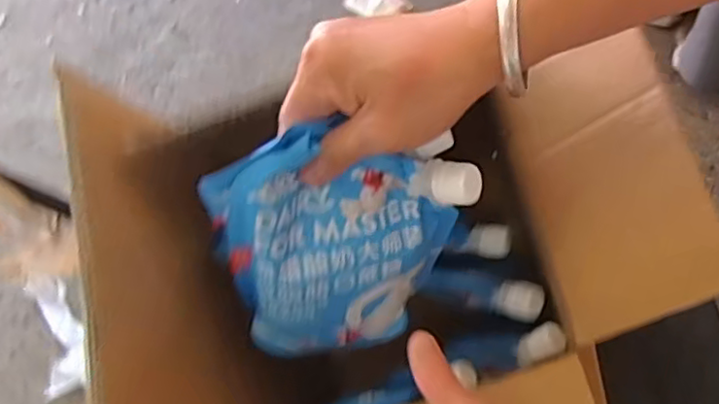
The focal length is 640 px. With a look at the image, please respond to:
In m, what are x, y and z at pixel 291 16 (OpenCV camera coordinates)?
(-0.143, -0.446, 1.682)

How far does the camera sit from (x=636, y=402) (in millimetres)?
971

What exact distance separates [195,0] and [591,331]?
1.577 meters

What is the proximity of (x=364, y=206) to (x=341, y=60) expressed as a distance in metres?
0.096

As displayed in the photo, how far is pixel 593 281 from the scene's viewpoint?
40.2 centimetres

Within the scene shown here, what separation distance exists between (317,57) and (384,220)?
111mm

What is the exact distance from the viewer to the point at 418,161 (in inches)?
14.63

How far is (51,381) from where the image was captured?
148.7cm

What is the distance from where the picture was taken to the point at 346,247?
0.390 metres

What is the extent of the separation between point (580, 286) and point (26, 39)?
1.779 metres

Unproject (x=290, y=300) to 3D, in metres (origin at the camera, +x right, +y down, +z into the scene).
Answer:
(-0.038, 0.061, 0.408)

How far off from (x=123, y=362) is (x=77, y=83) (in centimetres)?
17.7

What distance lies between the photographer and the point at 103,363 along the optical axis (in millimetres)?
380

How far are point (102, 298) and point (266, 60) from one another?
129.3 centimetres

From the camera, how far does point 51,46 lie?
1836 mm

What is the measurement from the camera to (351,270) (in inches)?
15.70

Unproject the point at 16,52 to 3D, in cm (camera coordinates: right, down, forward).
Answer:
(-80.6, -35.6, 183.5)

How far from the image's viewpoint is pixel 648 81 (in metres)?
0.388
